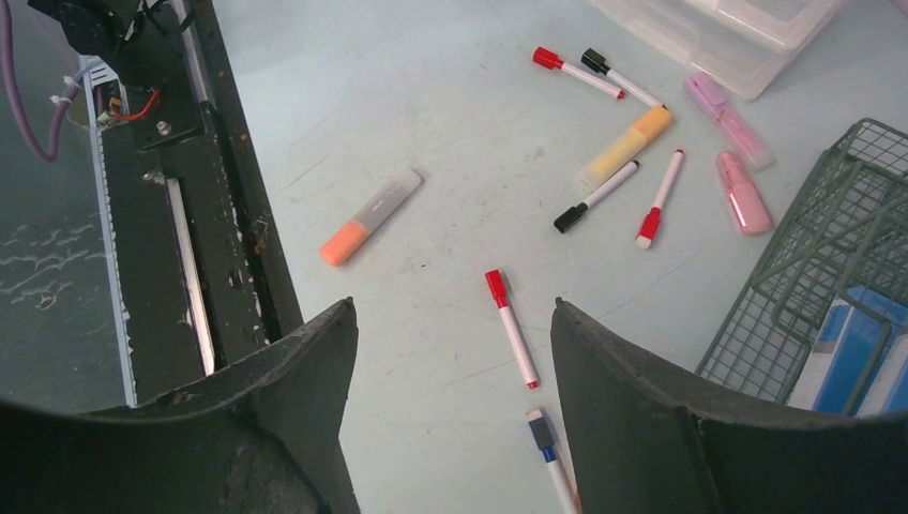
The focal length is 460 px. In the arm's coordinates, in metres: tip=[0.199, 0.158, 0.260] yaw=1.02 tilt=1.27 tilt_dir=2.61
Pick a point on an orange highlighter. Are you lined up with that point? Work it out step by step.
Orange highlighter: at (351, 236)
Where the gripper would land, going straight down: (469, 389)
Error right in the picture: about -0.105 m
Error up in the picture: about 0.134 m
Picture right, in the arm's axes = (cos(yaw), sin(yaw)) = (cos(1.02), sin(1.02)) = (0.523, 0.852)
Picture up, in the arm's axes = (-sin(yaw), cos(yaw)) = (-0.852, 0.523)
Move = error right * picture right + error up * picture up = -0.105 * (0.523, 0.852) + 0.134 * (-0.852, 0.523) = (-0.169, -0.019) m
Goal = tip + move = (0.199, 0.158) + (-0.169, -0.019) = (0.030, 0.139) m
Length of the move = sqrt((-0.169)^2 + (-0.019)^2) = 0.170 m
Lined up (within 0.02 m)? 0.170 >= 0.02, so no
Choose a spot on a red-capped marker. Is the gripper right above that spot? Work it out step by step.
Red-capped marker: at (493, 277)
Where the gripper would land, going straight down: (469, 389)
Error right in the picture: about 0.022 m
Error up in the picture: about 0.093 m
Picture right, in the arm's axes = (cos(yaw), sin(yaw)) = (cos(1.02), sin(1.02)) = (0.523, 0.852)
Picture up, in the arm's axes = (-sin(yaw), cos(yaw)) = (-0.852, 0.523)
Move = error right * picture right + error up * picture up = 0.022 * (0.523, 0.852) + 0.093 * (-0.852, 0.523) = (-0.068, 0.067) m
Goal = tip + move = (0.199, 0.158) + (-0.068, 0.067) = (0.131, 0.225) m
Length of the move = sqrt((-0.068)^2 + 0.067^2) = 0.095 m
Lined up (within 0.02 m)? 0.095 >= 0.02, so no
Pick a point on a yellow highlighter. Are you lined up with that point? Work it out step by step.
Yellow highlighter: at (648, 127)
Where the gripper would land, going straight down: (469, 389)
Error right in the picture: about 0.175 m
Error up in the picture: about 0.240 m
Picture right, in the arm's axes = (cos(yaw), sin(yaw)) = (cos(1.02), sin(1.02)) = (0.523, 0.852)
Picture up, in the arm's axes = (-sin(yaw), cos(yaw)) = (-0.852, 0.523)
Move = error right * picture right + error up * picture up = 0.175 * (0.523, 0.852) + 0.240 * (-0.852, 0.523) = (-0.113, 0.275) m
Goal = tip + move = (0.199, 0.158) + (-0.113, 0.275) = (0.086, 0.433) m
Length of the move = sqrt((-0.113)^2 + 0.275^2) = 0.297 m
Lined up (within 0.02 m)? 0.297 >= 0.02, so no
